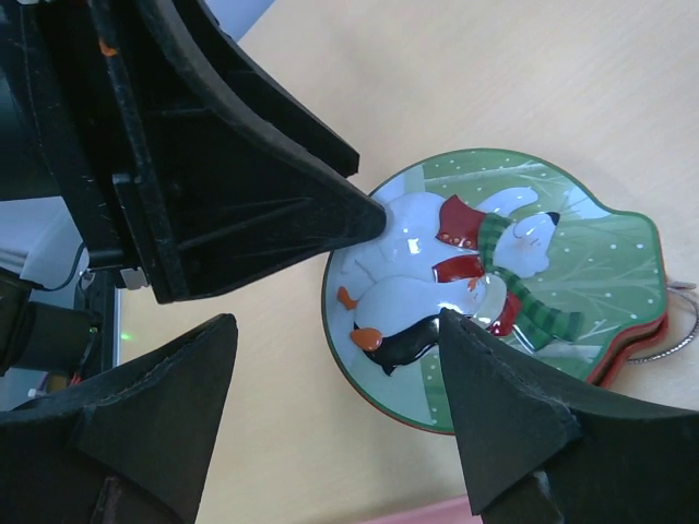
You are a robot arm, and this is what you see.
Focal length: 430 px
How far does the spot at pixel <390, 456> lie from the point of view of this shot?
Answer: 20.5 centimeters
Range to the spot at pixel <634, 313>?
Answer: 13.3 centimeters
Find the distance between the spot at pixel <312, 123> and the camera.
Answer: 18.9 centimeters
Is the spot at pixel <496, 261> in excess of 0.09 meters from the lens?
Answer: Yes
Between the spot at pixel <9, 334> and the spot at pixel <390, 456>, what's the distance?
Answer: 34.5 centimeters
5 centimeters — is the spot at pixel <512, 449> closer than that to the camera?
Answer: No
